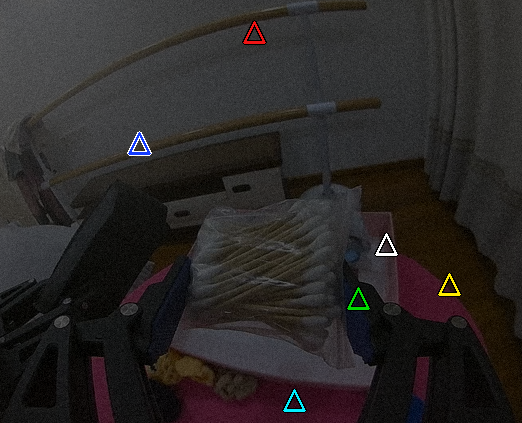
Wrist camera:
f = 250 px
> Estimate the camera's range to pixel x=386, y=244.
32.6 centimetres
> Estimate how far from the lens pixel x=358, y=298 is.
8.5 centimetres
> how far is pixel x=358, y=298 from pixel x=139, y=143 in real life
163.5 centimetres
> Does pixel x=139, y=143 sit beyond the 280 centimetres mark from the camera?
nope
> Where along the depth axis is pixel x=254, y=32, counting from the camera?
100.5 centimetres
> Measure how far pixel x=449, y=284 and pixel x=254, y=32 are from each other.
153.1 centimetres
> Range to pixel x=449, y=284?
84.8 centimetres
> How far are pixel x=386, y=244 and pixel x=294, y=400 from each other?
24.3 centimetres
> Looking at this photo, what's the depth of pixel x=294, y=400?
20.7 centimetres
